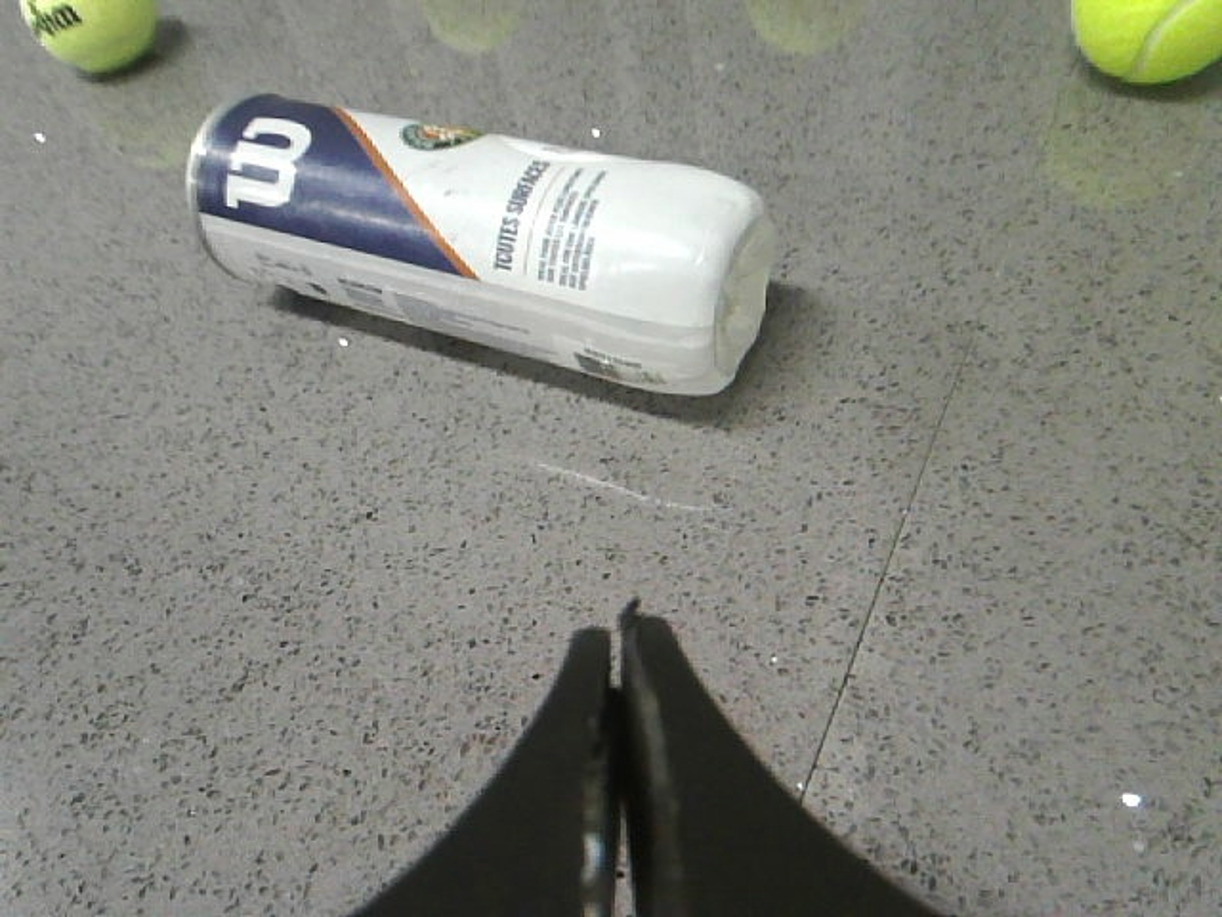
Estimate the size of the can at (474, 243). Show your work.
Physical span ≈ 21.4 cm
Opposite edges: (188, 194), (764, 294)
Span in the image = √((764 − 188)² + (294 − 194)²) = 585 px
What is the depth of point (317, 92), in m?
0.500
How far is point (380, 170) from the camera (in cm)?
32.0
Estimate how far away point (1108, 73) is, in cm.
41.0
